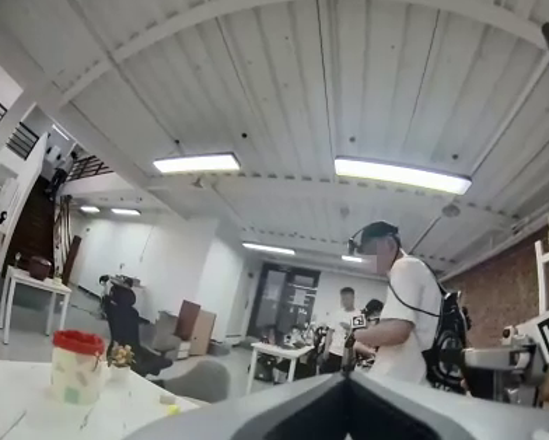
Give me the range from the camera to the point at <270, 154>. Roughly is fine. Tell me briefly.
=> Roughly 2.6 m from the viewpoint.
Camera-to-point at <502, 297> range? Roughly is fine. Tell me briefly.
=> 1.6 m, roughly.
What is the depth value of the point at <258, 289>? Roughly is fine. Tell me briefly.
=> 5.0 m, roughly.
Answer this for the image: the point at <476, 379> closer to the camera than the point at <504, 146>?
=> yes
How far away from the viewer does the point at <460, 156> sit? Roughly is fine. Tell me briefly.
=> Looks like 1.5 m.
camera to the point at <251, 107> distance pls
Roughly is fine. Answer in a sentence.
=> Its depth is about 2.1 m.
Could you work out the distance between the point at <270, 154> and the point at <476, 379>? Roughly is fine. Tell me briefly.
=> 2.7 m or so.
